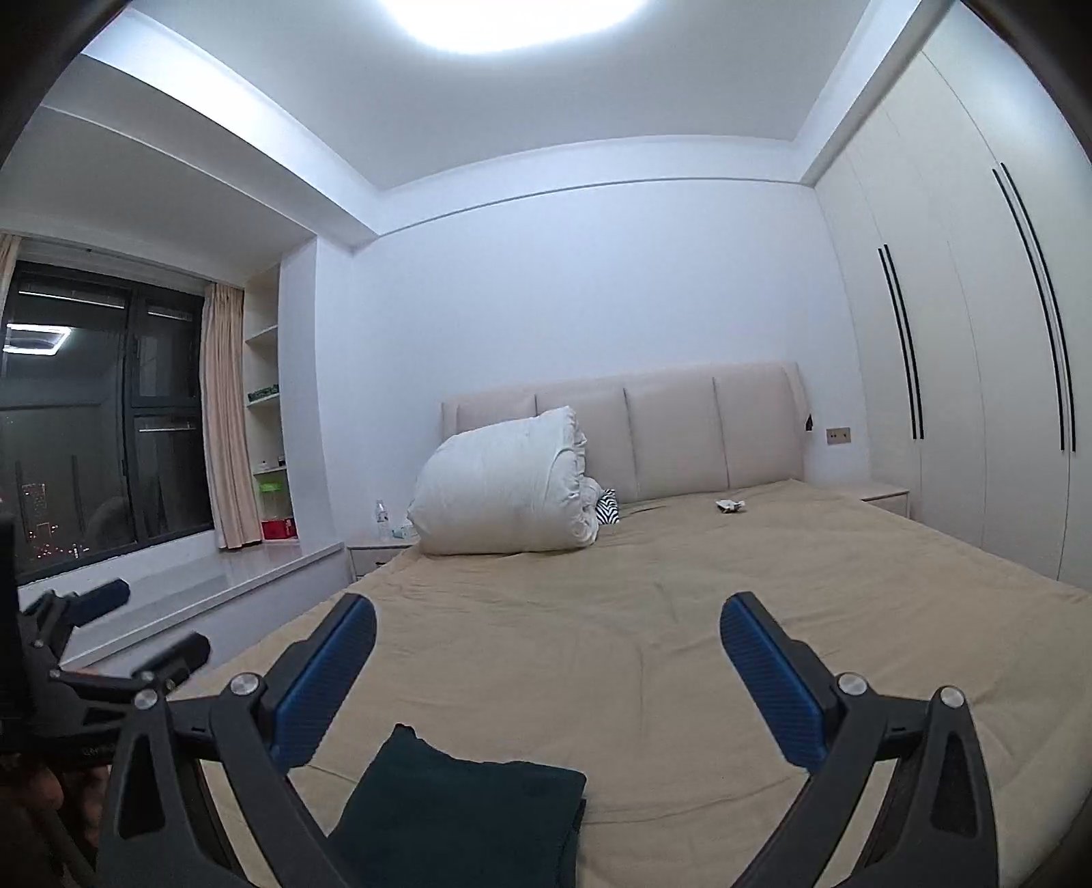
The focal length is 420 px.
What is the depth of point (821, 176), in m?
1.664
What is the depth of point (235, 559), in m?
1.728
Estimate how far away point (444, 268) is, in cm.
209.5
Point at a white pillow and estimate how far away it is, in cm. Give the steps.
Location: (502, 488)
Opposite edges: (409, 516), (583, 474)
Size in the image = √((583 - 409)² + (516 - 474)²) = 179 px
Physical size ≈ 61.5 cm
Depth = focal length × physical size / size in the image = 420 × 61.5 / 179 = 144.3 cm
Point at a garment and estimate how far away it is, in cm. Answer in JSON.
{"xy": [426, 815], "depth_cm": 29.1}
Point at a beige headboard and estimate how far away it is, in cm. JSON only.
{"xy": [718, 427], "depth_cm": 187.5}
